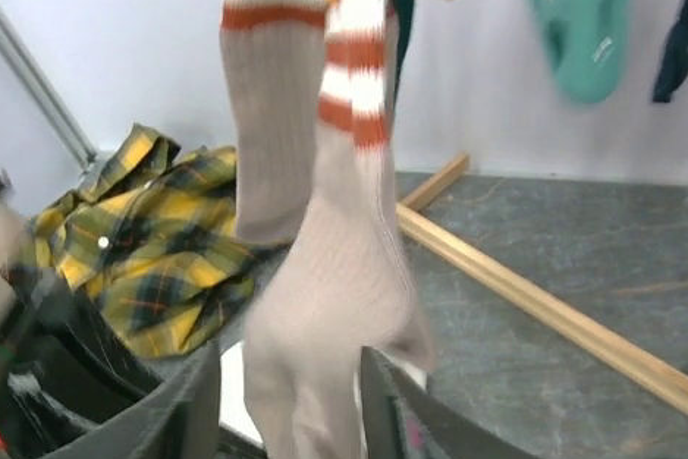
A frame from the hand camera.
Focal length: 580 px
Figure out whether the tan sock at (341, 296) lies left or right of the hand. Right.
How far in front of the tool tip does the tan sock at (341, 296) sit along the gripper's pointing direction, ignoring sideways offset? 4.4cm.
